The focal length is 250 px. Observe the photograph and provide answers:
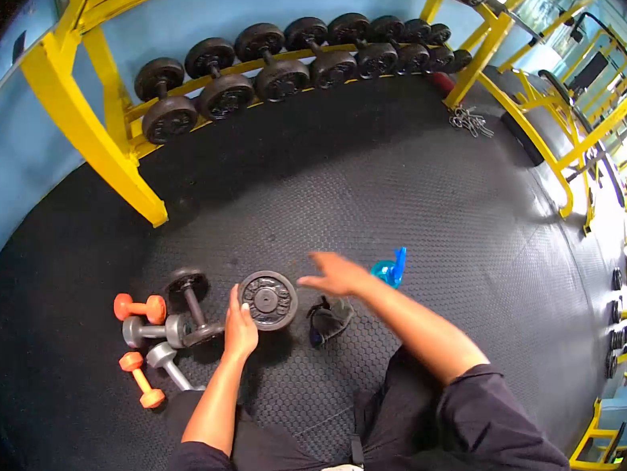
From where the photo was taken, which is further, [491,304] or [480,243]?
[480,243]

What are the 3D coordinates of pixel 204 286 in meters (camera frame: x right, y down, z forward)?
(-0.315, 0.144, 0.648)

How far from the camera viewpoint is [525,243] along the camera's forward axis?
0.878m

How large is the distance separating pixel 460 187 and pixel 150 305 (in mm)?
1205

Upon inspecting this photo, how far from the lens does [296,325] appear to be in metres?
0.670

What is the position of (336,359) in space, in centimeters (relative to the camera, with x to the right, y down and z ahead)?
(6.6, 36.1, 65.4)

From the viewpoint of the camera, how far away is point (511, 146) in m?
1.107

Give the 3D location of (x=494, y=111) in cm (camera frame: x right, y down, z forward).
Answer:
(115.4, -81.3, 112.0)

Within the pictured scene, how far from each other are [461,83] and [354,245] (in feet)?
3.517

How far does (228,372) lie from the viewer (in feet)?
1.214

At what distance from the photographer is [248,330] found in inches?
17.61

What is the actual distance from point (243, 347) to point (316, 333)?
28.8 centimetres

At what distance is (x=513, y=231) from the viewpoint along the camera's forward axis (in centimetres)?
89.6

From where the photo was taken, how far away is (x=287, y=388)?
2.001 ft

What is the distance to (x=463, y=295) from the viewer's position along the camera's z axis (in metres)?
0.751

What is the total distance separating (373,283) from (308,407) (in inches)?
18.50

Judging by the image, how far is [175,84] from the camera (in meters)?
0.545

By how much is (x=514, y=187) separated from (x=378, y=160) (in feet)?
2.747

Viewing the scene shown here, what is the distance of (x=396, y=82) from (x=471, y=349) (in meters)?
1.037
